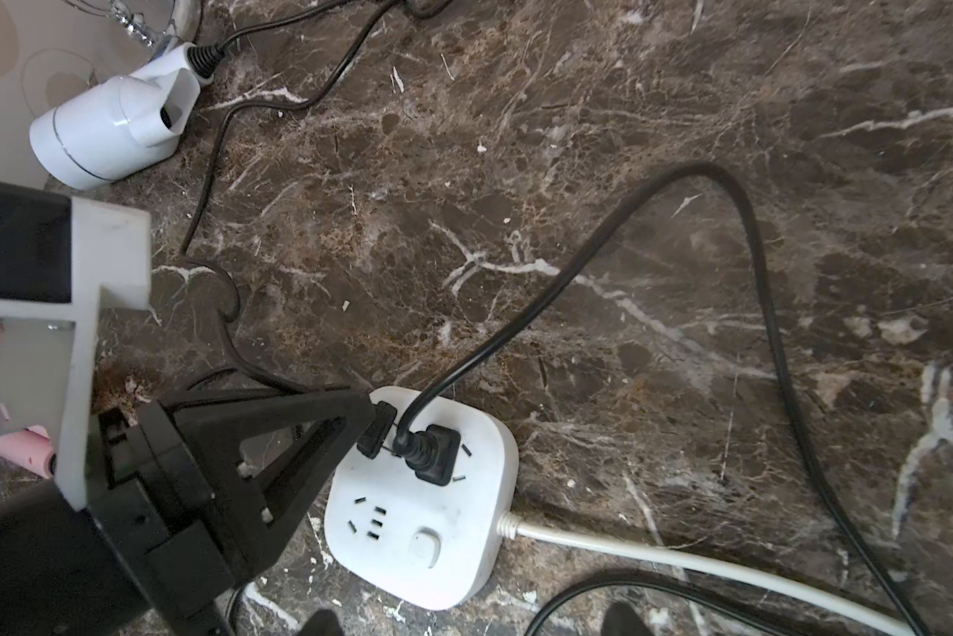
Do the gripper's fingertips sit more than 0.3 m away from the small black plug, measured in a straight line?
No.
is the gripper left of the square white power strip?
No.
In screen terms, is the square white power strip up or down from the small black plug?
Down.
